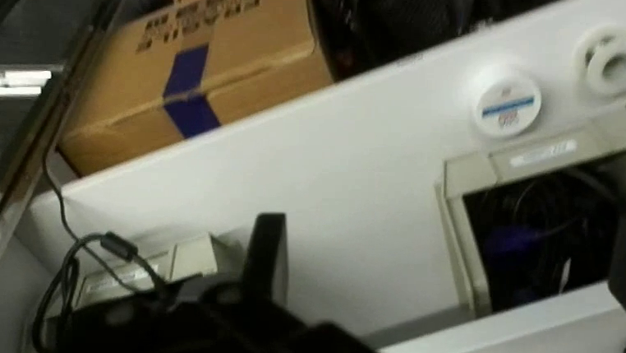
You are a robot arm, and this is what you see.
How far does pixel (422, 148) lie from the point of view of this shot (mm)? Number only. 635
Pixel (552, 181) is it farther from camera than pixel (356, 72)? no
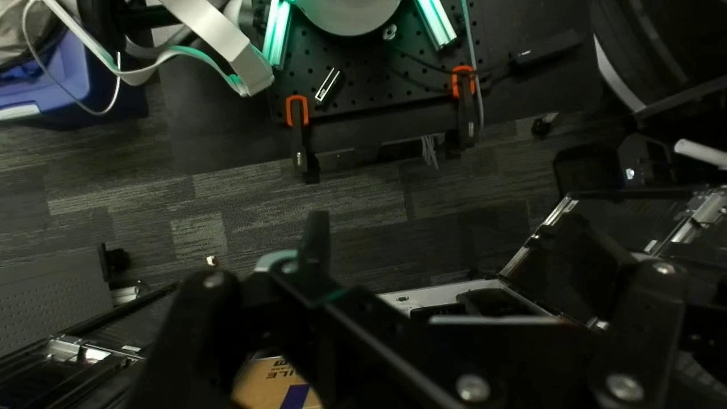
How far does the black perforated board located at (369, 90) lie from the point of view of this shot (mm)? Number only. 520
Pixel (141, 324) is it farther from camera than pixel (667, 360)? yes
